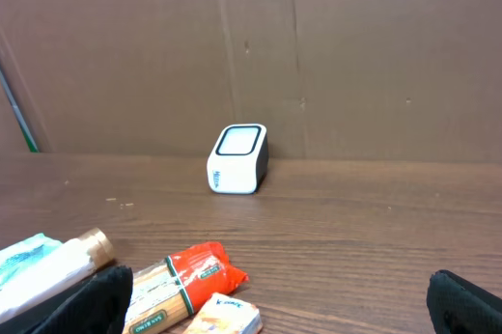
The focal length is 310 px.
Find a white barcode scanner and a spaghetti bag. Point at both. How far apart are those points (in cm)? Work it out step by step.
White barcode scanner: pixel (238, 155), depth ≈ 53.9 cm
Spaghetti bag: pixel (177, 285), depth ≈ 31.3 cm
Offset in the image plane ≈ 14.3 cm
Depth offset = 53.9 - 31.3 = 22.6 cm
Straight-line distance = √(offset in the image plane² + depth offset²) = √(14.3² + 22.6²) = 26.7 cm
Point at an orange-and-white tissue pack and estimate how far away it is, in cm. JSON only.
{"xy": [226, 324], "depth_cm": 27.1}
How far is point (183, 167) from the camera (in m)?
0.682
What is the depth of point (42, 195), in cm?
62.6
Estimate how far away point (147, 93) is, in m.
0.729
